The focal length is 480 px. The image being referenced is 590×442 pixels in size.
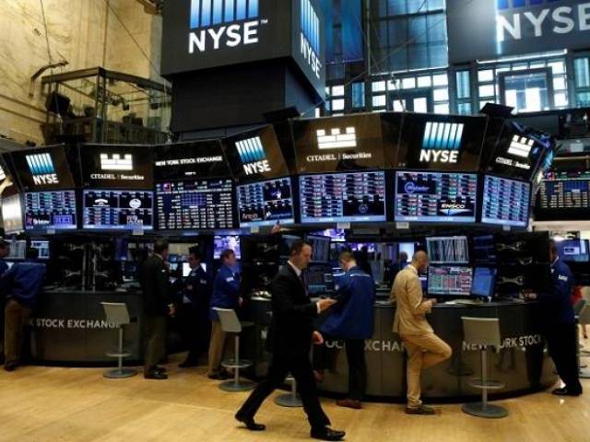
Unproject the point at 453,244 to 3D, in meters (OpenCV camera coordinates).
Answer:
(1.83, 0.27, 5.61)

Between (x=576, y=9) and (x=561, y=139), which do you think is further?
(x=561, y=139)

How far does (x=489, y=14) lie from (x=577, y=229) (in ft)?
14.1

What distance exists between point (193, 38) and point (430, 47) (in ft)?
30.8

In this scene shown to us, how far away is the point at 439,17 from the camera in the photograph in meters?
15.2

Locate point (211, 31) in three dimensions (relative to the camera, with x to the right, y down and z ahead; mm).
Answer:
(-1391, -3159, 8055)

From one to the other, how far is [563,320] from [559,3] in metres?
4.72

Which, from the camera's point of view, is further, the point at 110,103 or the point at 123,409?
the point at 110,103

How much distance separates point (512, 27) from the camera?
23.3ft

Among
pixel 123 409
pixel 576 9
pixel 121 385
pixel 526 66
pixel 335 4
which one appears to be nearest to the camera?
pixel 123 409

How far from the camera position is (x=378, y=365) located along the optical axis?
474cm

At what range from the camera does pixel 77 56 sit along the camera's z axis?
44.8 feet

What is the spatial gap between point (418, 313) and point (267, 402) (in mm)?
1704

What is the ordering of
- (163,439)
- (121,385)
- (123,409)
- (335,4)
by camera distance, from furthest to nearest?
(335,4) > (121,385) > (123,409) > (163,439)

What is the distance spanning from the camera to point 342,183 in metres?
5.57

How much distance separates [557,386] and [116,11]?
15173 millimetres

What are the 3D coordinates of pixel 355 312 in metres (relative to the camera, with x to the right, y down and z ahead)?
(0.56, 0.86, 4.51)

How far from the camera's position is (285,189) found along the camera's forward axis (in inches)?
232

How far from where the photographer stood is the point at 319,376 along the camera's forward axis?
4863 millimetres

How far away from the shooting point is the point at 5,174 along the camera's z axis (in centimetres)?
820

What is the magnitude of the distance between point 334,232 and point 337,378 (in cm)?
236

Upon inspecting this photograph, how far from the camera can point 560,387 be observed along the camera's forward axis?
5293 millimetres

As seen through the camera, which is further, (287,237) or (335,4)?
(335,4)
